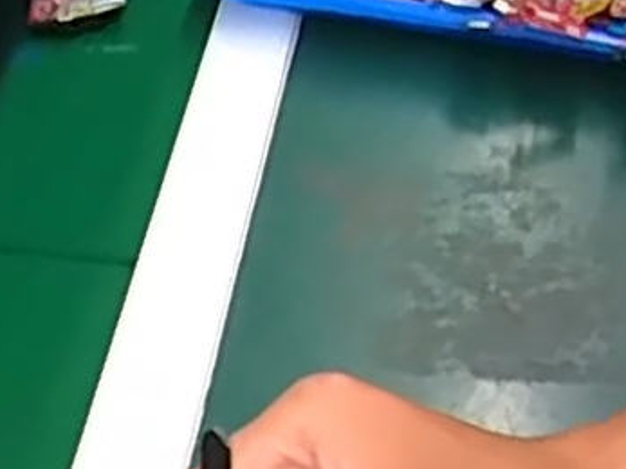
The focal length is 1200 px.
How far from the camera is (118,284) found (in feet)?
1.61

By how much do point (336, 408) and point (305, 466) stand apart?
0.02 m

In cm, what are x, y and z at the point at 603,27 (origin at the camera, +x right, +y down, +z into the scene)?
(12.2, -8.7, 50.2)

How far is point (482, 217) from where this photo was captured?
0.49 meters

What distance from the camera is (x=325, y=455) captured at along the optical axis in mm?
341

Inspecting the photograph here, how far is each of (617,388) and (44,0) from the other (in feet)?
1.09

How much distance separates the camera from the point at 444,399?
44.3 centimetres

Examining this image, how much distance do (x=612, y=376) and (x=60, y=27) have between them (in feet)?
1.03

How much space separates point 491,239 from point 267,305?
9.4 centimetres

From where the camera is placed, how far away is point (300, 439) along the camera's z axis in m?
0.35

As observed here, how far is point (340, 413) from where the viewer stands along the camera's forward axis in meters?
0.35

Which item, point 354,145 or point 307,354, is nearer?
point 307,354

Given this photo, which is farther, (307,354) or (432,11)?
(432,11)

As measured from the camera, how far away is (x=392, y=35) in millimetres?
560

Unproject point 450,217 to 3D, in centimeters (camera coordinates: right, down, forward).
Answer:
(5.6, -0.7, 49.5)

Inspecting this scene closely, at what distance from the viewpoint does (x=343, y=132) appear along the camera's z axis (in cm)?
53.2

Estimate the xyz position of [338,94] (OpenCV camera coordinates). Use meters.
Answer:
(0.011, -0.064, 0.545)

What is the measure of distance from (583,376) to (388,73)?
0.597 feet

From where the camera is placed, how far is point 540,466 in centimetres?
33.8

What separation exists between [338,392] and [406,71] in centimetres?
23.8
